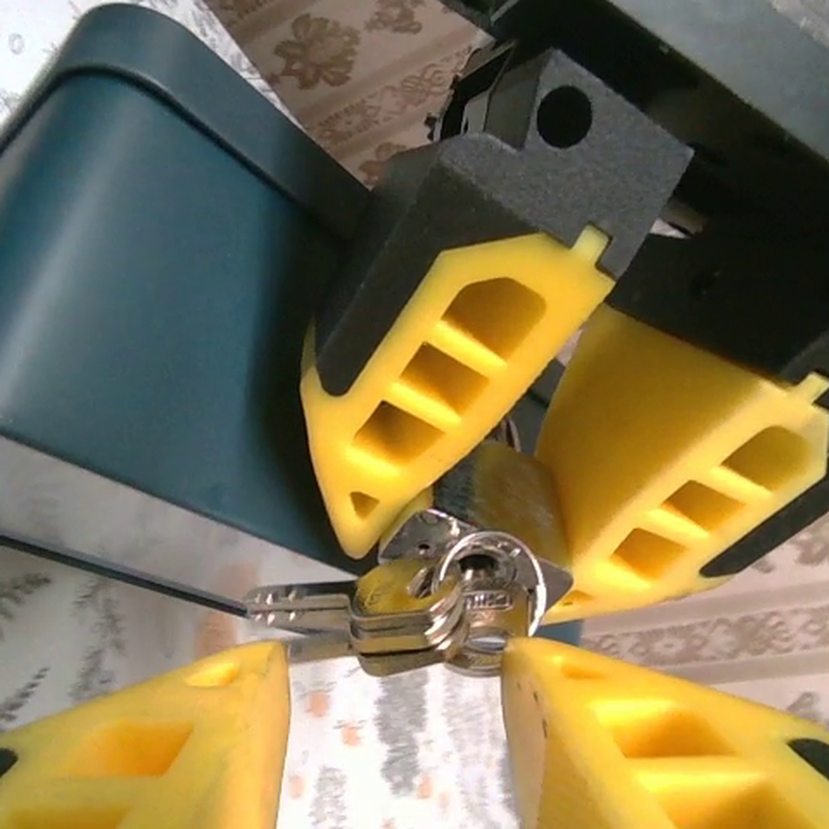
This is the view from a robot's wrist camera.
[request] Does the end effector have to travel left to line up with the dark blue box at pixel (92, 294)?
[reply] yep
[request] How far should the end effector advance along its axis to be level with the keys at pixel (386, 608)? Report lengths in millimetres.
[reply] 9mm
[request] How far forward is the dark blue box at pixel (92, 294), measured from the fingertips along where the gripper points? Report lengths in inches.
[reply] 0.8in
